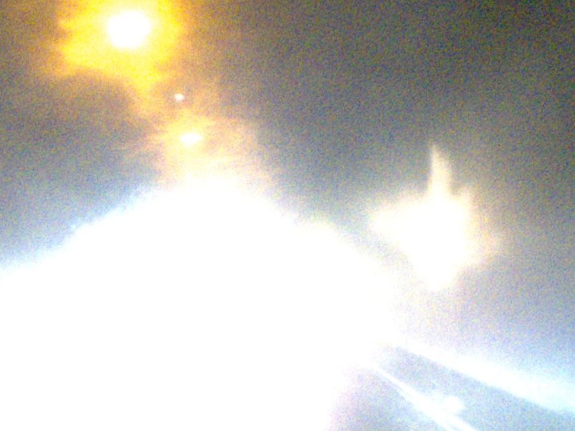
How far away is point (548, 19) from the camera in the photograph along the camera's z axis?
1478cm

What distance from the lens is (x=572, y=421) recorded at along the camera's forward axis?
1448 cm

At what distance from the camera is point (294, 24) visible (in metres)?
17.1

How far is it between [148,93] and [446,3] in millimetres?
7710

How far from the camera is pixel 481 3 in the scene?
1570 centimetres

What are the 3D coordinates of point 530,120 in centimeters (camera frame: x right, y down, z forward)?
(334, -123, 1734)

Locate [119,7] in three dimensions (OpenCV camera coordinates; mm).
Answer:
(-2147, -2525, 16346)

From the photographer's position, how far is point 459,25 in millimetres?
16847

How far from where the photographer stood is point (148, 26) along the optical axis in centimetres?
1660

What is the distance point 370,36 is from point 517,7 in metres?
2.67

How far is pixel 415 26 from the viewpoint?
17.2 m

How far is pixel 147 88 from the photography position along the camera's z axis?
22.0 meters

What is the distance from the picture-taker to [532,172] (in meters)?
18.2

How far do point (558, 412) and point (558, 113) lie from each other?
11.9 ft

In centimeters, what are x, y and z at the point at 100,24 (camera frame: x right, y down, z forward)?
(-238, -231, 1632)
